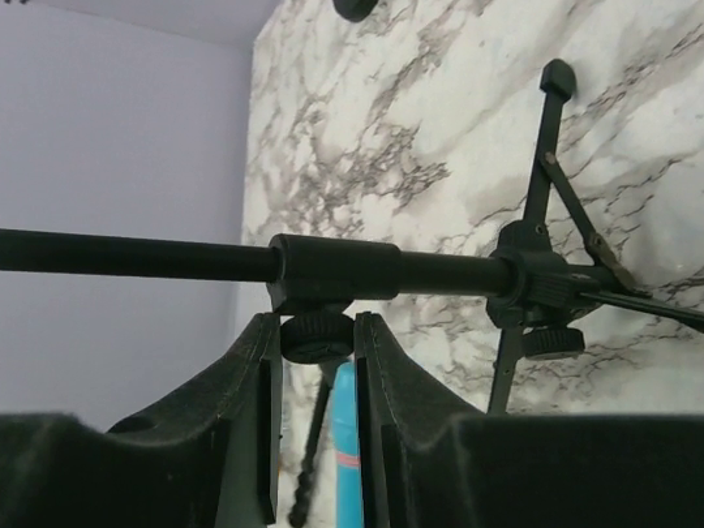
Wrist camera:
Which is farther away in this picture, the spot at x=300, y=72 or the stand knob near x=318, y=335?
[1] the stand knob near x=318, y=335
[2] the spot at x=300, y=72
2

Tell me the distance from the viewpoint to the spot at x=675, y=226.
[1] 47 cm
[2] 20 cm
[3] 13 cm
[4] 31 cm
2

Which is nearer to us in this shot, the spot at x=675, y=64 or the spot at x=317, y=222?
[1] the spot at x=675, y=64
[2] the spot at x=317, y=222
1

Which is more close to camera, the spot at x=644, y=102 or the spot at x=202, y=249?
[1] the spot at x=202, y=249
[2] the spot at x=644, y=102
1

Let me know the depth of the spot at x=670, y=248.
[1] 5 cm
[2] 10 cm
[3] 20 cm
3

